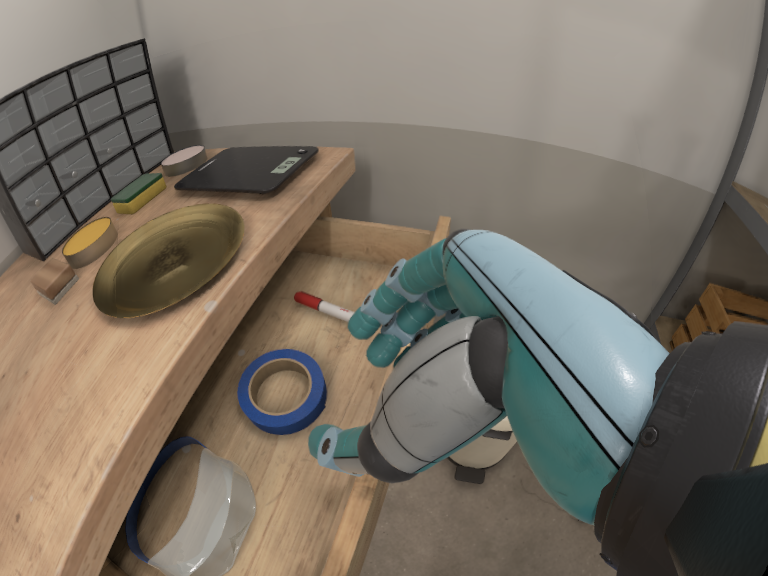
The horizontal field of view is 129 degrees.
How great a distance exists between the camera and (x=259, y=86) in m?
0.634

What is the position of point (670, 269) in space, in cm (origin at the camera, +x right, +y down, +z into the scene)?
(70.9, -4.6, 63.4)

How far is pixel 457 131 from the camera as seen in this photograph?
1.990ft

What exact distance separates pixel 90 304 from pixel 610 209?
0.916m

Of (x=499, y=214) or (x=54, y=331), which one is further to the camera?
(x=499, y=214)

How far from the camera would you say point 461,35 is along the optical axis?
0.474 m

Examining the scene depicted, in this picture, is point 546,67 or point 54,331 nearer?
point 54,331

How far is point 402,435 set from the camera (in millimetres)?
96

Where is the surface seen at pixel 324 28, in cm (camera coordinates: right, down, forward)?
(-11.5, -50.1, 51.8)

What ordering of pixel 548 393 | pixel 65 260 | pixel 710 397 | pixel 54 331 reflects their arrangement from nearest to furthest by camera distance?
pixel 710 397 < pixel 548 393 < pixel 54 331 < pixel 65 260

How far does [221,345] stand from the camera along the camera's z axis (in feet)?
1.070

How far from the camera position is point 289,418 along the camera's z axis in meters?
0.361

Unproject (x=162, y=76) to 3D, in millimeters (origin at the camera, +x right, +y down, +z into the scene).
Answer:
(-589, -563, 649)

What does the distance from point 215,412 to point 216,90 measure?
719mm

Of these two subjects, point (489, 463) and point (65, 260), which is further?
point (489, 463)

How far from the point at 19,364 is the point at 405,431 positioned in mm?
483

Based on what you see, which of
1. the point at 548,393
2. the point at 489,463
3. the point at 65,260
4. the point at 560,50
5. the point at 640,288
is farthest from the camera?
the point at 489,463

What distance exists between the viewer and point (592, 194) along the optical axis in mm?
599

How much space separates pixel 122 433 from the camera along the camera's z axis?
0.670 ft

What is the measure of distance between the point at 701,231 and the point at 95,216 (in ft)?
4.200

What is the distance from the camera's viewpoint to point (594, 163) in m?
0.554

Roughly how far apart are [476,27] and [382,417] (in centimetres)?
62.7

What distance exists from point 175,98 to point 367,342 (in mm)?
819
